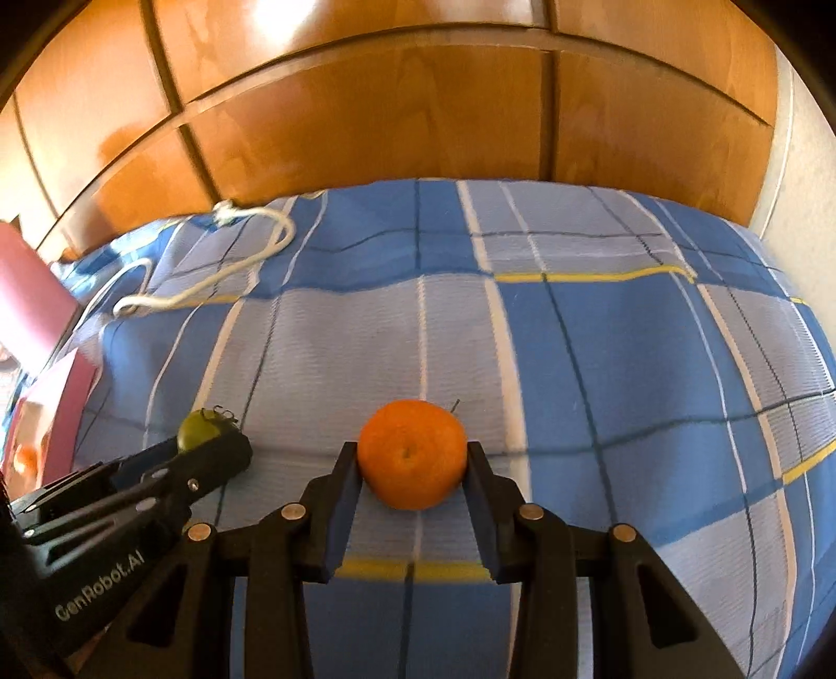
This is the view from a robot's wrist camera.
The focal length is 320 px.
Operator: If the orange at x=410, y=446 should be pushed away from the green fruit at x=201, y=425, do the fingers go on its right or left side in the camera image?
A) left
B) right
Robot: A
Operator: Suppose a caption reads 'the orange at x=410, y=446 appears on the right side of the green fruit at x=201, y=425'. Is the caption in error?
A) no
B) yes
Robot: A
